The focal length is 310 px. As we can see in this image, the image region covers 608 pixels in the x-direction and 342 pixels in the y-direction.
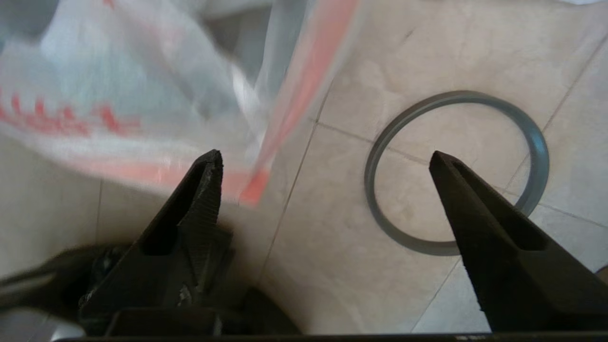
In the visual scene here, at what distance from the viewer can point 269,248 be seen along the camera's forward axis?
53.1 cm

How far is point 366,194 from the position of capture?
473 millimetres

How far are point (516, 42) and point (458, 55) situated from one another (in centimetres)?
7.0

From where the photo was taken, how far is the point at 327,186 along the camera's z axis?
478 millimetres

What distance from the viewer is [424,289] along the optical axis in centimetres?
53.3

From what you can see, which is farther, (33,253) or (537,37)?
(33,253)

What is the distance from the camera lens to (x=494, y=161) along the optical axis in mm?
442

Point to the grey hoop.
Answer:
(537, 153)

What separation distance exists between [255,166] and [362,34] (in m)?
0.240

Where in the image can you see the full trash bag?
(142, 80)

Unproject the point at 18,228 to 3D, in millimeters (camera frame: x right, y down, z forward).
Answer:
(-520, 102, 555)

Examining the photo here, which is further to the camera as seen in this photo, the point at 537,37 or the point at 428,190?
the point at 428,190

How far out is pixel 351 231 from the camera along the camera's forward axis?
505mm

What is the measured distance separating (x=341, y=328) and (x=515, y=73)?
515mm

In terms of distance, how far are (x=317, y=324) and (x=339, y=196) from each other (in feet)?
0.905

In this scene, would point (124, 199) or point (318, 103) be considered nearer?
point (318, 103)

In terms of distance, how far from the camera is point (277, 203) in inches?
19.60

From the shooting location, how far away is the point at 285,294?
0.566 metres

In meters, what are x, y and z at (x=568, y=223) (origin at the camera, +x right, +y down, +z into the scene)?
(0.410, 0.079, 0.467)
